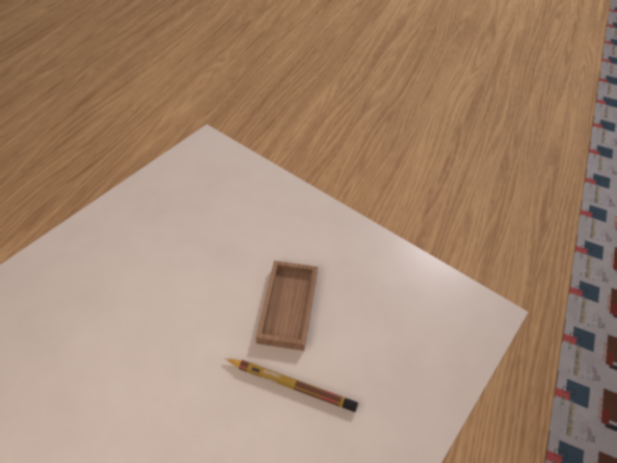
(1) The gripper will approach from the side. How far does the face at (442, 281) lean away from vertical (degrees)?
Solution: 90
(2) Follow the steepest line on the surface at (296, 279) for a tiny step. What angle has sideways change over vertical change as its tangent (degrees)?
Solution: 90
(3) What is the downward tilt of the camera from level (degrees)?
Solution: 51
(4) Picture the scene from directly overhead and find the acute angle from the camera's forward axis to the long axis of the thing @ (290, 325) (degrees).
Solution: 6
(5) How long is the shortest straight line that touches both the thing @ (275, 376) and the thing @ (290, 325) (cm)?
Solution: 2.1
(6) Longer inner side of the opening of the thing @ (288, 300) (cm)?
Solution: 7.8
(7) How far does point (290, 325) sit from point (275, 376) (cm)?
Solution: 5.4
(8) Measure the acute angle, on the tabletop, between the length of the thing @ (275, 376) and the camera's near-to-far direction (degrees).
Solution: 72
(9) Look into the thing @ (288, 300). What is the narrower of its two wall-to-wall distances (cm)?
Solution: 3.6
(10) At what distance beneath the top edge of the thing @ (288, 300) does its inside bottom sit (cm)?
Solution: 0.8
